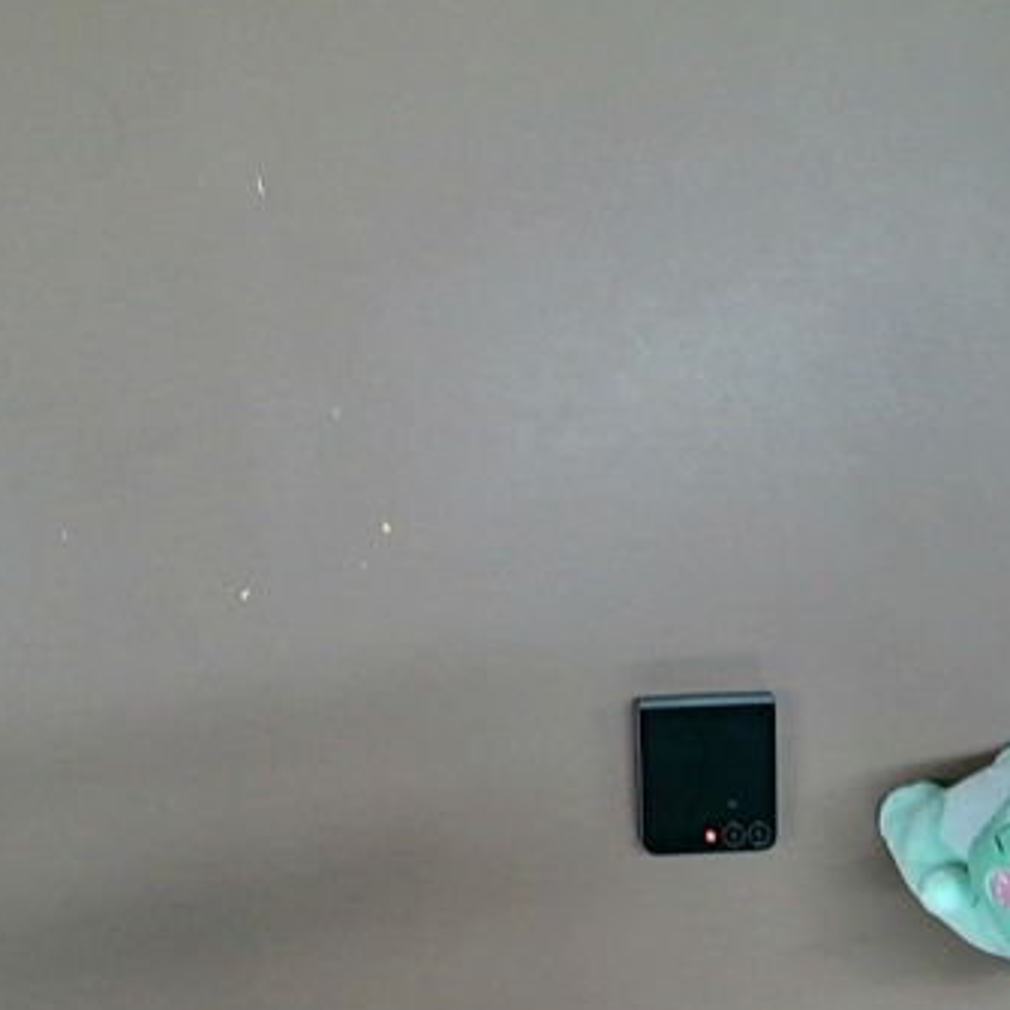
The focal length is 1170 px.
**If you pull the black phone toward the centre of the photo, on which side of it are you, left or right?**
left

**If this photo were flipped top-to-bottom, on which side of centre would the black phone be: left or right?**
right

